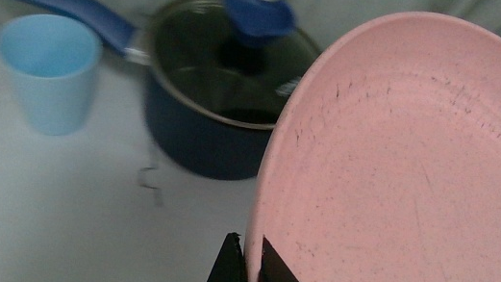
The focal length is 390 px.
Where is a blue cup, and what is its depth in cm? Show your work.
Location: (50, 52)
Opposite edges: (35, 14), (81, 126)
Size in the image = √((81 - 35)² + (126 - 14)²) = 121 px
Real size ≈ 10.2 cm
Depth = focal length · real size / size in the image = 390 · 10.2 / 121 = 32.9 cm
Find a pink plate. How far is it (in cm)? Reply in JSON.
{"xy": [383, 204], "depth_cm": 14.3}
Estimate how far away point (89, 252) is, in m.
0.299
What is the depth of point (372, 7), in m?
0.415
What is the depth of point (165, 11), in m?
0.350
